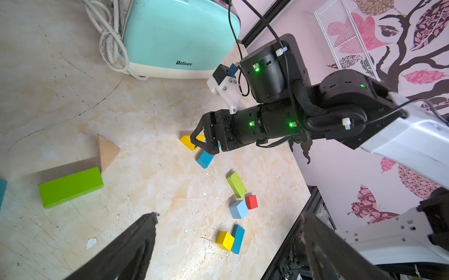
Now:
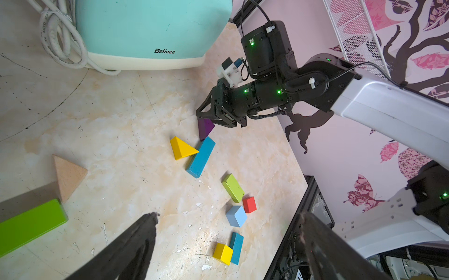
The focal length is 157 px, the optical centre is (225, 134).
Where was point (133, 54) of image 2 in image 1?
[160, 64]
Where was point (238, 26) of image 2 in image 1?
[246, 46]
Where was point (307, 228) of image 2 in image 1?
on the gripper
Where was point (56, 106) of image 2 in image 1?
[100, 101]
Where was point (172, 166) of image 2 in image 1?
[184, 157]
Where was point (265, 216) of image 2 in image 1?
[266, 215]
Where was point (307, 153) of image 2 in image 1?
[310, 163]
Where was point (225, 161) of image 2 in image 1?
[230, 160]
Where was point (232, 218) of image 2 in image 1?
[235, 210]
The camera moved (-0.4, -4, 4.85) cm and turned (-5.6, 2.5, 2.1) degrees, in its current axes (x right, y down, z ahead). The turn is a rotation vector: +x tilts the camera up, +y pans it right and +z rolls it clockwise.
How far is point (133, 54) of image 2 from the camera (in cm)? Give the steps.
Match in image 1: (160, 64)
Lens distortion: small, but non-square pixels can throw off triangulation
Depth ≈ 27.5 cm
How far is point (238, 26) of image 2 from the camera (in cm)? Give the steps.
Match in image 1: (246, 46)
Lens distortion: small, but non-square pixels can throw off triangulation
Depth ≈ 69.6 cm
